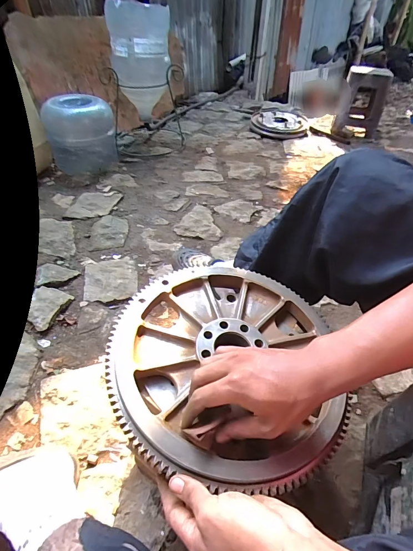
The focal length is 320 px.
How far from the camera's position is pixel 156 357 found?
0.418 metres

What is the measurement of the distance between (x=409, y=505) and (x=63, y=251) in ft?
3.007

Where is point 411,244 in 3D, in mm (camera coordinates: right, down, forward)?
(232, -36, 364)

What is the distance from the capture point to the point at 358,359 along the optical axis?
0.995ft

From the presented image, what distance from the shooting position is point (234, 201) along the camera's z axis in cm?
119.8

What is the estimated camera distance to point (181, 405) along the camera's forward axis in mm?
373

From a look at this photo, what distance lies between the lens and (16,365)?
0.665m

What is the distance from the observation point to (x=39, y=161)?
1270 millimetres

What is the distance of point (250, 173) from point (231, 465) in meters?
1.224

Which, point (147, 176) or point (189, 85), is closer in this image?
point (147, 176)

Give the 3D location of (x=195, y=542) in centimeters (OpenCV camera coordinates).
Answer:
(-0.9, 22.9, 27.5)

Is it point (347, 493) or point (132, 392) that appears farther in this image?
point (347, 493)

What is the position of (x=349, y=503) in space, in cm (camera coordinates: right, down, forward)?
(24.1, 38.4, 53.9)

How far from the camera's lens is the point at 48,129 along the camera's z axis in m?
1.141

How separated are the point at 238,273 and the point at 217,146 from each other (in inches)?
45.61

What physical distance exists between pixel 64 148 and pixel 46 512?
3.712 ft

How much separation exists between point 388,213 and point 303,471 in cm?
30.3

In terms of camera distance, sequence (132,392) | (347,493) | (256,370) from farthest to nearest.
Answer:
(347,493), (132,392), (256,370)

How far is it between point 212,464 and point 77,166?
3.903ft

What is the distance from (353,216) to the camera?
388 millimetres

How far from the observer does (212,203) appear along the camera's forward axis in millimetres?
1176

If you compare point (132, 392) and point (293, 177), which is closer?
point (132, 392)

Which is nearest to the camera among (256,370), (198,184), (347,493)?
(256,370)
